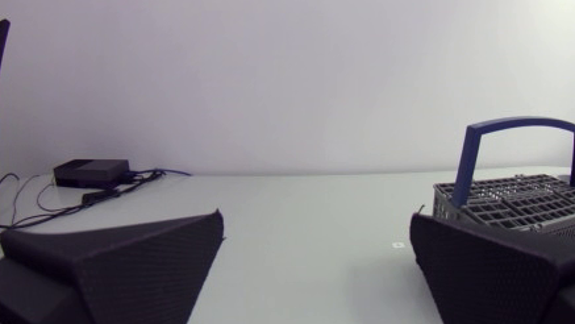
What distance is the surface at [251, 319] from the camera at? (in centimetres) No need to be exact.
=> 30 cm.
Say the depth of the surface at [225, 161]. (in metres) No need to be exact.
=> 0.82 m.
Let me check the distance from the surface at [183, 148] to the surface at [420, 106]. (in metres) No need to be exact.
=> 0.68 m.
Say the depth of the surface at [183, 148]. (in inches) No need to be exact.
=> 32 in.
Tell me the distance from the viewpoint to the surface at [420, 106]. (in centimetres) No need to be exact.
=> 75 cm.
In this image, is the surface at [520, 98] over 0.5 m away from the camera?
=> Yep.
